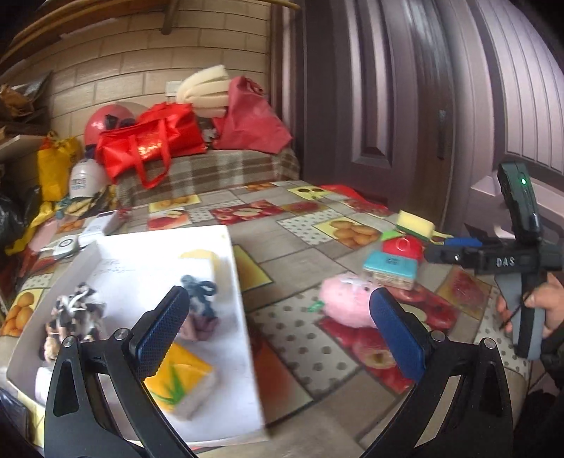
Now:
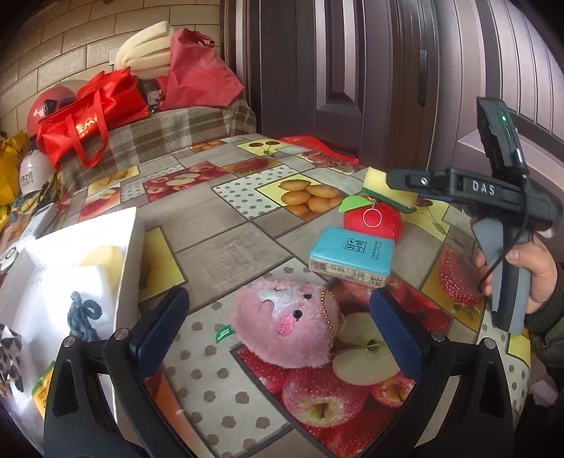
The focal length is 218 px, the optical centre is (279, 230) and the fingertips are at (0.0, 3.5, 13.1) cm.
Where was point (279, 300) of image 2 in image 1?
[354, 282]
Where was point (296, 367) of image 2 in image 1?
[364, 326]
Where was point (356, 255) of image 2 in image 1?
[393, 267]
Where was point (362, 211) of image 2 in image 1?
[396, 240]
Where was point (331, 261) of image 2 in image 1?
[377, 270]
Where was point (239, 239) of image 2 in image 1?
[308, 258]
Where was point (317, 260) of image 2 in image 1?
[367, 270]
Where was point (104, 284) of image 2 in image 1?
[212, 273]
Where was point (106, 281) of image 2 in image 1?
[216, 271]
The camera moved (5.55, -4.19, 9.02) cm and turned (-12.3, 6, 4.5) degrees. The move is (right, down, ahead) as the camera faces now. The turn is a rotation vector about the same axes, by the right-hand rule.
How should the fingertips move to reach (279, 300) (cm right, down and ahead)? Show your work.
Same point in image 1: (354, 282)
Lens distortion: small
Without the rotation = (354, 282) rotated by (12.3, -6, -4.5) degrees = (330, 229)
Parallax in y = 229 - 300 = -71 px
Pixels from centre = 229 - 230 = -1 px
Depth = (focal length × move down - pixels from centre × move ahead) / parallax = (218 × (-4.19) - (-1) × 9.02) / (-71) = (-913.42 - (-9.02)) / (-71) = -904.4 / (-71) = 12.7 cm
Right of the camera = (x - centre x) × depth / focal length = (279 - 279) × 12.7 / 218 = 0.0 cm
Down from the camera = (y - centre y) × depth / focal length = (300 - 230) × 12.7 / 218 = 4.1 cm
Offset = (right, down, depth) - fingertips = (0.0, 4.1, 12.7) - (0.0, 3.5, 13.1) = (0.0, 0.6, -0.4) cm
Between the fingers? yes
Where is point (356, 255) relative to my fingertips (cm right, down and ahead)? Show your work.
Same point in image 1: (393, 267)
Lens distortion: large, but it has little effect on this depth
Without the rotation = (393, 267) rotated by (12.3, -6, -4.5) degrees = (365, 212)
Parallax in y = 212 - 255 = -43 px
Pixels from centre = 212 - 230 = -18 px
Depth = (focal length × move down - pixels from centre × move ahead) / parallax = (218 × (-4.19) - (-18) × 9.02) / (-43) = (-913.42 - (-162.36)) / (-43) = -751.06 / (-43) = 17.5 cm
Right of the camera ≈ 6.6 cm
Down from the camera ≈ 2.1 cm
Offset = (right, down, depth) - fingertips = (6.6, 2.1, 17.5) - (0.0, 3.5, 13.1) = (6.6, -1.4, 4.4) cm
Between the fingers? no
